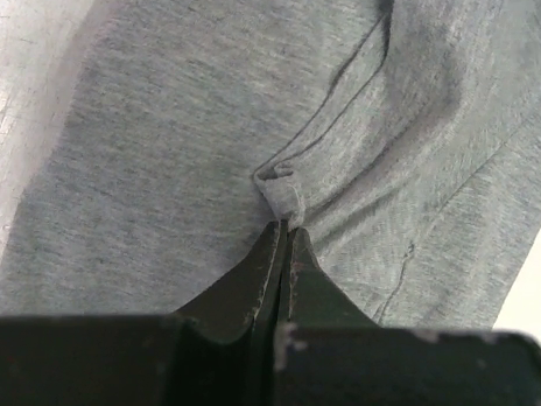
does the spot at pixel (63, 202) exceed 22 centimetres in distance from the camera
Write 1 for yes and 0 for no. 0
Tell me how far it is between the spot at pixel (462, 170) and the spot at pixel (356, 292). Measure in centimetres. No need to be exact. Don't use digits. Seven centimetres
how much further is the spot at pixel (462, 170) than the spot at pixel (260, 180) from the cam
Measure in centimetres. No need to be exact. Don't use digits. Four centimetres
